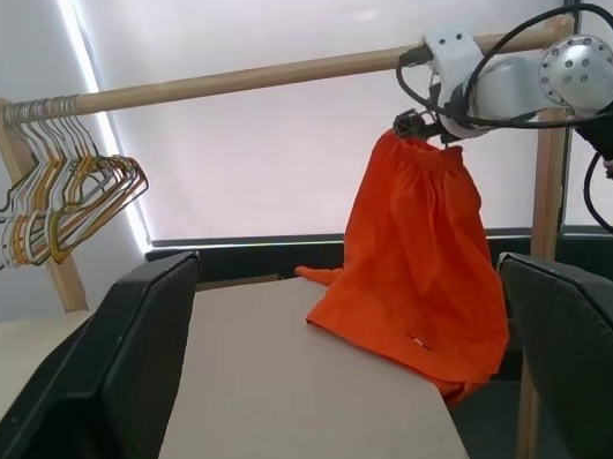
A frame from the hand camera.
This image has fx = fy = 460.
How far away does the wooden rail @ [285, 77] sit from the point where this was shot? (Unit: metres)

0.638 metres

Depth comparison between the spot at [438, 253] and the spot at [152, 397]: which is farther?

the spot at [438, 253]

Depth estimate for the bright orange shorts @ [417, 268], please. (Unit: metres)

0.598 metres

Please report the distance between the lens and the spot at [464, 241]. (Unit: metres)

0.571 metres

